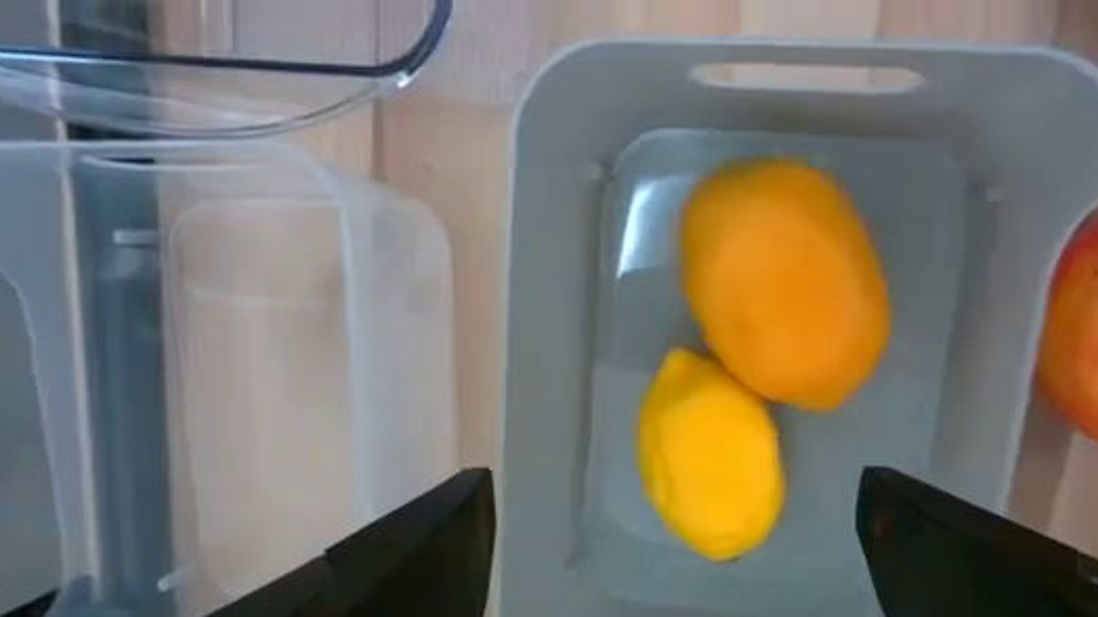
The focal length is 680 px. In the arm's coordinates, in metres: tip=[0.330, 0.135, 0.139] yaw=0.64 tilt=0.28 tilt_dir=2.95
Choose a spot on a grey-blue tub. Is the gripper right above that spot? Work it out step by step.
Grey-blue tub: pixel (563, 315)
Spot straight below the gripper: (712, 401)
Error right in the image ≈ -0.048 m
Error up in the image ≈ 0.026 m
Image right, in the arm's axes = (cos(yaw), sin(yaw)) = (cos(0.64), sin(0.64)) = (0.802, 0.597)
Image up, in the arm's axes = (-sin(yaw), cos(yaw)) = (-0.597, 0.802)
Move = error right * image right + error up * image up = -0.048 * (0.802, 0.597) + 0.026 * (-0.597, 0.802) = (-0.054, -0.008) m
Target = tip + move = (0.330, 0.135) + (-0.054, -0.008) = (0.276, 0.127) m
Distance to move = sqrt((-0.054)^2 + (-0.008)^2) = 0.055 m
Lined up (within 0.02 m)? 0.055 >= 0.02, so no
